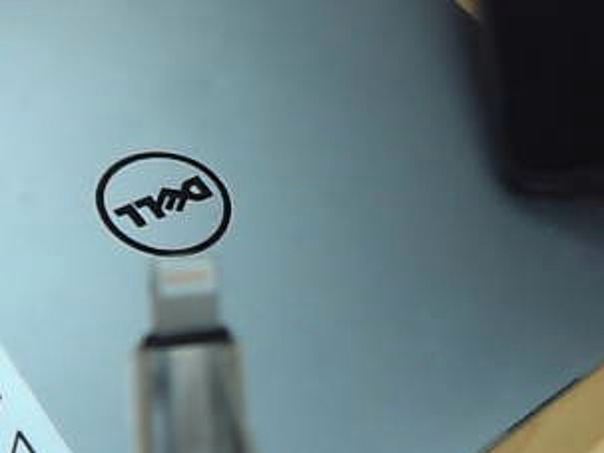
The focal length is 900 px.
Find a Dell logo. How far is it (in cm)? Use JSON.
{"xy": [160, 202], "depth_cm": 27.0}
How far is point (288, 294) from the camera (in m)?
0.262
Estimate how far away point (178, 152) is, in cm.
28.3
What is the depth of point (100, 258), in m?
0.254
